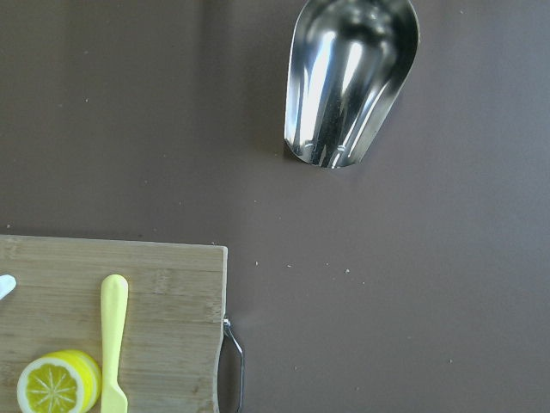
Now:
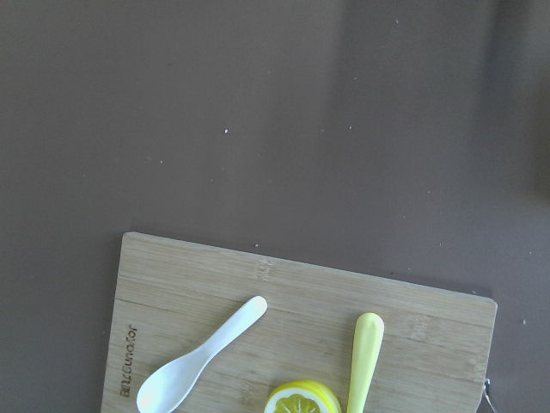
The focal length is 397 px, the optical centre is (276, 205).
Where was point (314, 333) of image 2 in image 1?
[67, 303]
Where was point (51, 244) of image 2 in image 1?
out of view
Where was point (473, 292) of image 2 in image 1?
[213, 243]
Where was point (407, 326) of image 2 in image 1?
[151, 282]
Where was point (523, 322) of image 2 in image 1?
[256, 263]
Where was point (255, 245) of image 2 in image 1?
[7, 226]
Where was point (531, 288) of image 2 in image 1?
[259, 232]
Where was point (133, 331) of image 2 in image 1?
out of view
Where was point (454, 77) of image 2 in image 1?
[174, 47]
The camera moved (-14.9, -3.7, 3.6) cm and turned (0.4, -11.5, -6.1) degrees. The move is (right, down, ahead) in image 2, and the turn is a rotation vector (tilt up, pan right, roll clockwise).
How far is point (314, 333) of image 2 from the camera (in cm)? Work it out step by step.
Match in image 1: (67, 303)
Lens distortion: small
Without the rotation = (67, 303) rotated by (-0.4, 11.5, 6.1) degrees = (151, 281)
Disparity in x = 151 - 314 = -163 px
Pixels from centre = 151 - 276 = -125 px
Depth = (focal length * move right - pixels from centre * move ahead) / disparity = (397 * (-14.9) - (-125) * 3.6) / (-163) = (-5915.3 - (-450)) / (-163) = -5465.3 / (-163) = 33.5 cm
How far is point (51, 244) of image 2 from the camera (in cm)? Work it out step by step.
Match in image 1: out of view, so can't triangulate
Depth by eye ~ 41.6 cm
